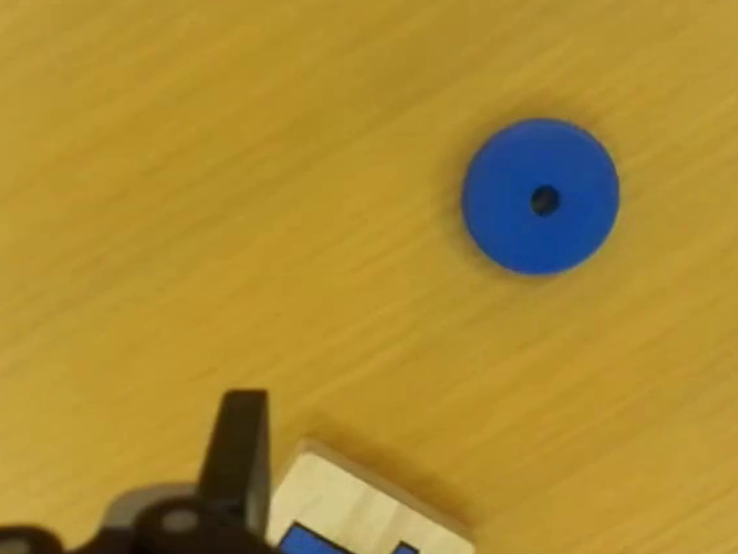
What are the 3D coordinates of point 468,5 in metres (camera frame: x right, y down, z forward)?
(0.024, -0.065, 0.231)

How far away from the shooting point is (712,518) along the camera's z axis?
0.856ft

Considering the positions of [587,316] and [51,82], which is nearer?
[51,82]

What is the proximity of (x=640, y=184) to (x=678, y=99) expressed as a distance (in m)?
0.02

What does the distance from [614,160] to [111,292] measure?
12.9cm

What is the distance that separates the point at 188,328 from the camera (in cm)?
24.0

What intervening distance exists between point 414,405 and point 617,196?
0.239 ft

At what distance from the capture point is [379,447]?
0.818ft

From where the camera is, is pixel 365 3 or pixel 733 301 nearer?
pixel 365 3

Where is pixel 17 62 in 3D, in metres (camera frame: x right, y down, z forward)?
(-0.083, -0.051, 0.225)

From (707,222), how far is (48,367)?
0.17 metres

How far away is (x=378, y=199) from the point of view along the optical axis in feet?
0.78

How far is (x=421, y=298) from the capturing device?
0.24 m

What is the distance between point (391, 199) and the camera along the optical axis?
23.8 cm

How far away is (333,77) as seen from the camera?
231 millimetres

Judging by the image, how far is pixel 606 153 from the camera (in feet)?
0.76

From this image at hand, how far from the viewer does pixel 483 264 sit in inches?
9.54

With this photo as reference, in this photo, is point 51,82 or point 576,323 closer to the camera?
point 51,82

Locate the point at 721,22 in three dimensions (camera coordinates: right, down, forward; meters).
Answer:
(0.085, -0.062, 0.236)

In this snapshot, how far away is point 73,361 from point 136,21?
8.5cm
